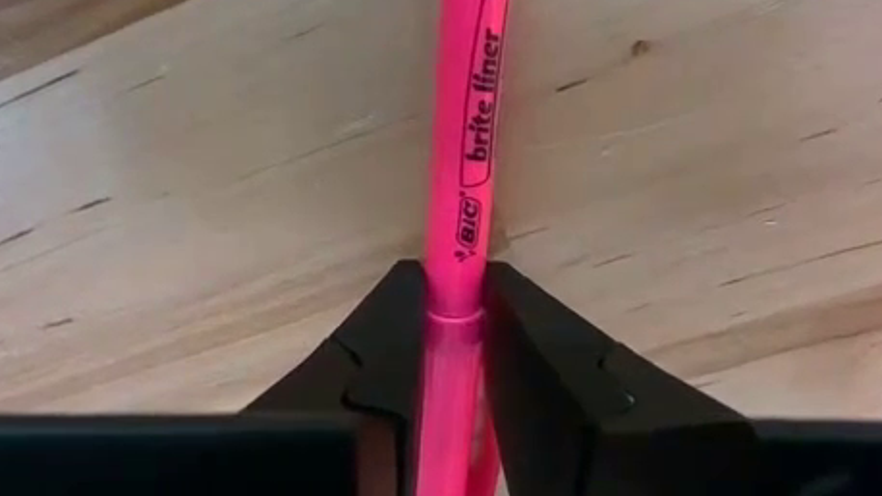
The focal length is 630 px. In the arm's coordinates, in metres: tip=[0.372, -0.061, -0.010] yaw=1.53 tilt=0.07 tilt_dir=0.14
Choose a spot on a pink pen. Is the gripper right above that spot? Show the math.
Pink pen: pixel (454, 489)
Spot straight below the gripper: (463, 293)
Error right in the picture ≈ -0.002 m
Error up in the picture ≈ -0.035 m
Picture right, in the arm's axes = (cos(yaw), sin(yaw)) = (cos(1.53), sin(1.53)) = (0.041, 0.999)
Picture up, in the arm's axes = (-sin(yaw), cos(yaw)) = (-0.999, 0.041)
Move = error right × picture right + error up × picture up = -0.002 × (0.041, 0.999) + (-0.035) × (-0.999, 0.041) = (0.035, -0.003) m
Target = tip + move = (0.372, -0.061) + (0.035, -0.003) = (0.407, -0.064) m
Distance to move = √(0.035² + (-0.003)²) = 0.035 m
Lined up (within 0.02 m)? 0.035 ≥ 0.02, so no
